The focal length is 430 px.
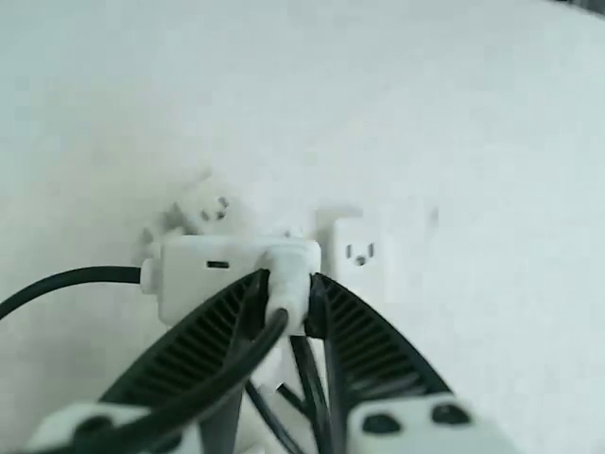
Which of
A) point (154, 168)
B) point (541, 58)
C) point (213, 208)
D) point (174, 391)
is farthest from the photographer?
point (541, 58)

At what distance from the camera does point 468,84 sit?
28.3cm

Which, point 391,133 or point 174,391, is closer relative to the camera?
point 174,391

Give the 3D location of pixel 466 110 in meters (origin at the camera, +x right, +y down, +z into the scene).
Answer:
(0.100, -0.076, 0.277)

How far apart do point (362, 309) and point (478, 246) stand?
15.9 centimetres

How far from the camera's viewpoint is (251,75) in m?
0.27

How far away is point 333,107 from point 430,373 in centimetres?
21.0

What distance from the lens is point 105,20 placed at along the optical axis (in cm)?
27.6

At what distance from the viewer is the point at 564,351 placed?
233 mm

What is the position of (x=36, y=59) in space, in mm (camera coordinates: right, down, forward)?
(-171, -104, 264)

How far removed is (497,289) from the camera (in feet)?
0.79

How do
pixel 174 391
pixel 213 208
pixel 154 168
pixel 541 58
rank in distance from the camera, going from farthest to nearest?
pixel 541 58, pixel 154 168, pixel 213 208, pixel 174 391

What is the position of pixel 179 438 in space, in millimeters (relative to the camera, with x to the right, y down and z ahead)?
(-22, 36, 73)

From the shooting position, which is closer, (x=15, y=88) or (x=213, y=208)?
(x=213, y=208)

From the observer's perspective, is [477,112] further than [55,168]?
Yes

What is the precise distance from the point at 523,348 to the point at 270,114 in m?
0.20

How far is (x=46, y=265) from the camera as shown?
226 millimetres

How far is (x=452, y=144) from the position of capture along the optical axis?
0.27 metres

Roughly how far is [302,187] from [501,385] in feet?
0.50

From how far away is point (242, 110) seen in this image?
0.27 meters

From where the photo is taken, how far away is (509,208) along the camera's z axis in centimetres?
25.7

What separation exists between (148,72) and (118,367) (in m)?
0.18

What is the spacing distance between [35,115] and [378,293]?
8.79 inches
